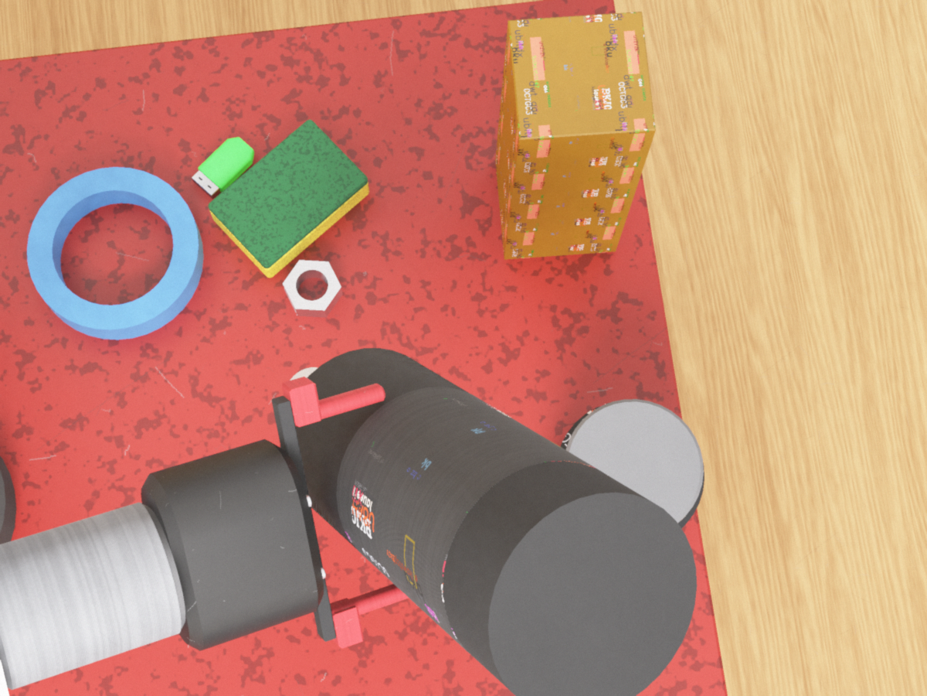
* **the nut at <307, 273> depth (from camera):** 1060 millimetres.
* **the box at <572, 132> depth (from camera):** 877 millimetres.
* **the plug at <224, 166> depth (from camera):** 1078 millimetres.
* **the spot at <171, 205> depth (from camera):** 1057 millimetres.
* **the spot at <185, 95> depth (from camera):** 1102 millimetres.
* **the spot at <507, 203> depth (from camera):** 1008 millimetres.
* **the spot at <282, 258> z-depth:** 1055 millimetres.
